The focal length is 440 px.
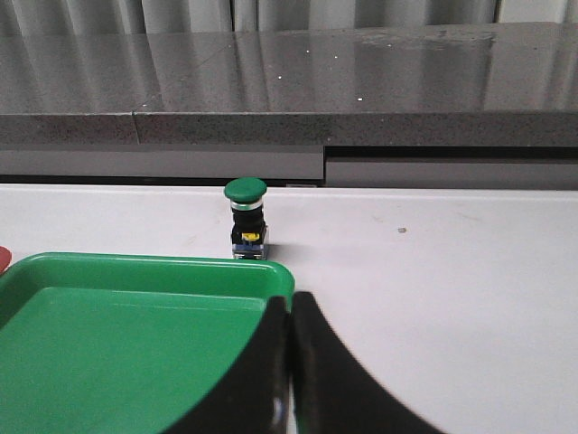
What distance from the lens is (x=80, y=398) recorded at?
0.301 metres

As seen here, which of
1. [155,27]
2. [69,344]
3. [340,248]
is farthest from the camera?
[155,27]

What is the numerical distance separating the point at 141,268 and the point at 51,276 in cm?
8.6

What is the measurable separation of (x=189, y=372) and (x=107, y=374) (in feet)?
0.192

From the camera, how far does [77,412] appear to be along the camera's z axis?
0.957ft

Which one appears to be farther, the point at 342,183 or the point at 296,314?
the point at 342,183

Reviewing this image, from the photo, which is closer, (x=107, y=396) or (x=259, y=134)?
(x=107, y=396)

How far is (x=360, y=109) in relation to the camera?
50.3cm

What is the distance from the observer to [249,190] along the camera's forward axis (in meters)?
0.391

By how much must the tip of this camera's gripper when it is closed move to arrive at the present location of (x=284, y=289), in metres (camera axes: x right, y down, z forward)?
(-0.005, 0.035, 0.240)

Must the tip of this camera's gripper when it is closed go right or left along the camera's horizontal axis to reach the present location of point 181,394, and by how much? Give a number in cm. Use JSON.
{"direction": "left", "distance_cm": 7.3}

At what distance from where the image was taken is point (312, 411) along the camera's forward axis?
2.58 inches

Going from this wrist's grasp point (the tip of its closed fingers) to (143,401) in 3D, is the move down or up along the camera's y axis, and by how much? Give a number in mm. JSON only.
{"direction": "down", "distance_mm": 97}

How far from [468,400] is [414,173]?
30.0cm

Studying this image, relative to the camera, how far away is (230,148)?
1.779 ft

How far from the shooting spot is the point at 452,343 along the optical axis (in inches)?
13.00

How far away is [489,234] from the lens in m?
0.450

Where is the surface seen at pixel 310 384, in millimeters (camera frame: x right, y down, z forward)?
(4, 29, 73)

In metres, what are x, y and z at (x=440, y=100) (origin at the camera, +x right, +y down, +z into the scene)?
(0.178, -0.122, 0.516)

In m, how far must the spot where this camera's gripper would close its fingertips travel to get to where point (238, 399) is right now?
0.049

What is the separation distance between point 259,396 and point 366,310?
0.307m

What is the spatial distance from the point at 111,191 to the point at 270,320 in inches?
20.71

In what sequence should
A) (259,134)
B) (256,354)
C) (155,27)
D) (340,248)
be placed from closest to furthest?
(256,354) → (340,248) → (259,134) → (155,27)

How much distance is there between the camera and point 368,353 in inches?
12.82

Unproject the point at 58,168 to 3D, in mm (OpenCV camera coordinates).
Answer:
(-299, -50, 589)

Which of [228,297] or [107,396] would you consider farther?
[228,297]

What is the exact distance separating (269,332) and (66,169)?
1.898ft
